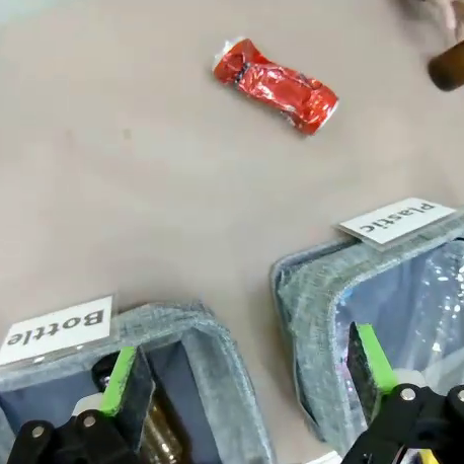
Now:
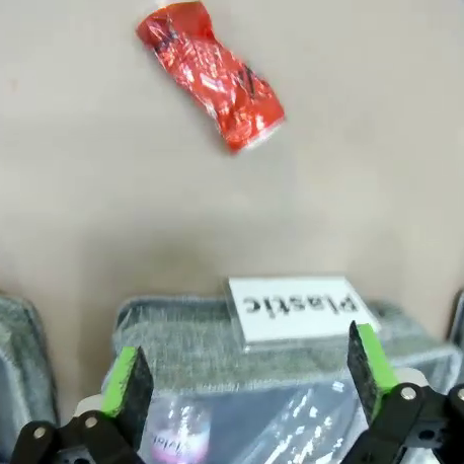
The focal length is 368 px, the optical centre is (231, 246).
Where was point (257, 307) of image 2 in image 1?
[372, 228]
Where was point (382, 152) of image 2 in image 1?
[395, 101]
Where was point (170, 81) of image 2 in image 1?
[245, 99]
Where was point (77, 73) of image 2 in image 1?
[176, 112]
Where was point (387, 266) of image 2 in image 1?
[434, 179]
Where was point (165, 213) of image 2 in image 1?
[279, 191]
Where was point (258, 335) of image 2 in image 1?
[386, 239]
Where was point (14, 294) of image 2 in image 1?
[184, 298]
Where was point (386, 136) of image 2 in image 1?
[392, 89]
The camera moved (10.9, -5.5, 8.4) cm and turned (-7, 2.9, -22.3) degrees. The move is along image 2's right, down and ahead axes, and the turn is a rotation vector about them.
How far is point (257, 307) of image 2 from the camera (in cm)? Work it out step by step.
Same point in image 1: (372, 228)
Lens distortion: too large to triangulate
Estimated depth ≈ 27.6 cm
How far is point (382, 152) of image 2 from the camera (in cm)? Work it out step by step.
Same point in image 1: (395, 101)
Lens distortion: too large to triangulate
Estimated depth ≈ 31.8 cm
